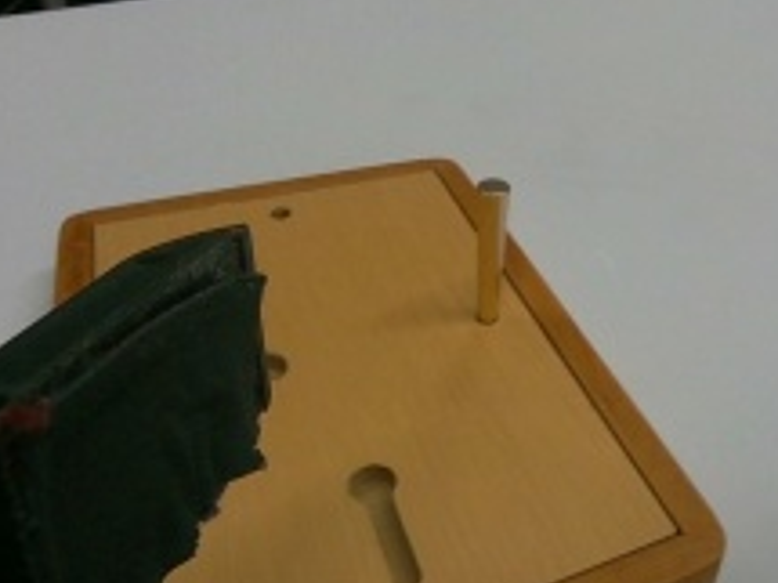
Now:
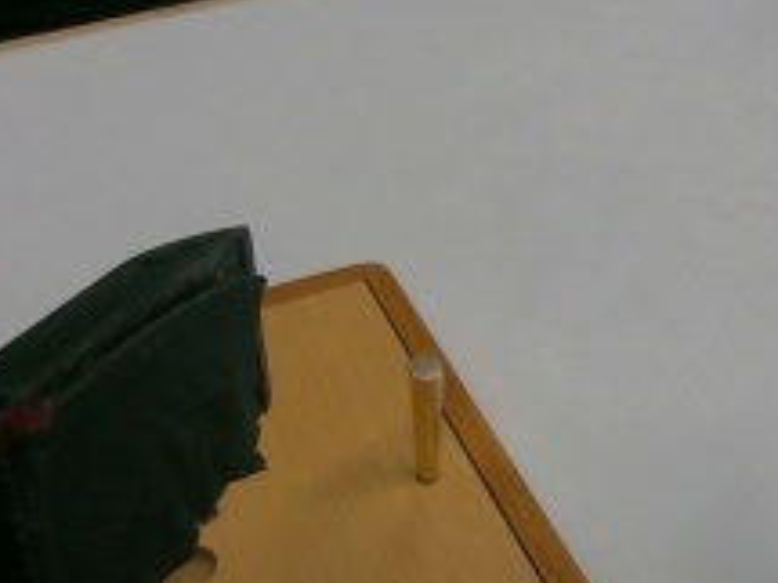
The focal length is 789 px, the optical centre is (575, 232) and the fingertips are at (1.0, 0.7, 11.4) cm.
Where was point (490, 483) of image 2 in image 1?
[546, 327]
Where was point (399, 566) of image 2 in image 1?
[458, 384]
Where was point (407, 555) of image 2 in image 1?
[465, 377]
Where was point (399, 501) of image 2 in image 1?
[460, 336]
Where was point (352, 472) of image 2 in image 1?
[417, 310]
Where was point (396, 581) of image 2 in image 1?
[454, 394]
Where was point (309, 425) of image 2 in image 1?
[377, 272]
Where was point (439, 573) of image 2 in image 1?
[495, 393]
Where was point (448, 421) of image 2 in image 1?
[508, 278]
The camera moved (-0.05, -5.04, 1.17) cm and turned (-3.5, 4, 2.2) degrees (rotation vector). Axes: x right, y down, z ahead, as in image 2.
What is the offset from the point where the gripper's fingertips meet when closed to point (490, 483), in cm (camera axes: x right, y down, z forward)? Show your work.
Same point in image 1: (546, 327)
Lens distortion: small
Without the rotation = (546, 327) rotated by (3.5, -4, -2.2) degrees = (494, 281)
Shift in y = 281 - 483 = -202 px
Pixels from centre = 281 - 232 = 49 px
Depth = (focal length × move down - pixels from centre × move ahead) / shift = (789 × (-5.04) - 49 × 1.17) / (-202) = (-3976.56 - 57.33) / (-202) = -4033.89 / (-202) = 20.0 cm
Right of the camera = (x - centre x) × depth / focal length = (490 - 575) × 20.0 / 789 = -2.2 cm
Down from the camera = (y - centre y) × depth / focal length = (483 - 232) × 20.0 / 789 = 6.4 cm
Offset = (right, down, depth) - fingertips = (-2.2, 6.4, 20.0) - (1.0, 0.7, 11.4) = (-3.2, 5.7, 8.6) cm
Is that point where the fingertips would close? no
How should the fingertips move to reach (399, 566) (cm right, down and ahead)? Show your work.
Same point in image 1: (458, 384)
Lens distortion: small
Without the rotation = (458, 384) rotated by (3.5, -4, -2.2) degrees = (408, 342)
Shift in y = 342 - 566 = -224 px
Pixels from centre = 342 - 232 = 110 px
Depth = (focal length × move down - pixels from centre × move ahead) / shift = (789 × (-5.04) - 110 × 1.17) / (-224) = (-3976.56 - 128.7) / (-224) = -4105.26 / (-224) = 18.3 cm
Right of the camera = (x - centre x) × depth / focal length = (399 - 575) × 18.3 / 789 = -4.1 cm
Down from the camera = (y - centre y) × depth / focal length = (566 - 232) × 18.3 / 789 = 7.7 cm
Offset = (right, down, depth) - fingertips = (-4.1, 7.7, 18.3) - (1.0, 0.7, 11.4) = (-5.1, 7.0, 6.9) cm
Is that point where the fingertips would close? no
